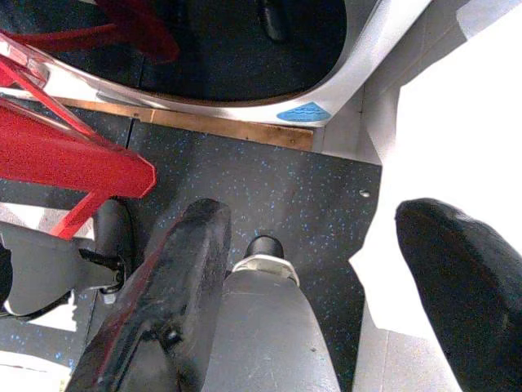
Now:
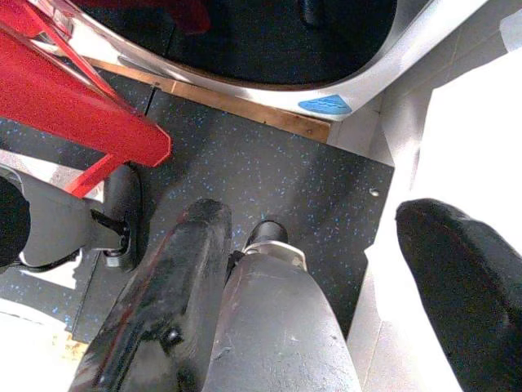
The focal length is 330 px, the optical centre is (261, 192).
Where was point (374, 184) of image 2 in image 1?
[364, 185]
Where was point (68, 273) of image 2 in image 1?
[68, 316]
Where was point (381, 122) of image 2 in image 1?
[364, 122]
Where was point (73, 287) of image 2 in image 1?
[74, 329]
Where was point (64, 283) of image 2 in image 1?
[64, 327]
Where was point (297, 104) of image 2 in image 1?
[276, 116]
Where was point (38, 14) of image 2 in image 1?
[10, 65]
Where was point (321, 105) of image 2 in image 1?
[300, 114]
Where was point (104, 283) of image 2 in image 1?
hidden
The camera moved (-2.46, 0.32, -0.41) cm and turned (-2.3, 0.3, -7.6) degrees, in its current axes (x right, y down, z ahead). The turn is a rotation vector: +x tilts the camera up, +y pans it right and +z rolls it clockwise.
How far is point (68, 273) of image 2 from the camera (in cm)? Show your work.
Match in image 1: (68, 316)
Lens distortion: small
Corrected for the turn = (68, 316) rotated by (2.3, -0.3, 7.6) degrees = (54, 275)
Parallax in x = 54 - 68 = -14 px
Pixels from centre = 54 - 261 = -207 px
Depth = (focal length * move right - pixels from centre * move ahead) / parallax = (330 * (-2.46) - (-207) * (-0.41)) / (-14) = (-811.8 - 84.87) / (-14) = -896.67 / (-14) = 64.0 cm
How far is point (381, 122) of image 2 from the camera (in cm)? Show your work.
Match in image 1: (364, 122)
Lens distortion: small
Corrected for the turn = (364, 122) rotated by (2.3, -0.3, 7.6) degrees = (372, 122)
Parallax in x = 372 - 381 = -9 px, too small to triangulate
Depth ≈ 80.9 cm
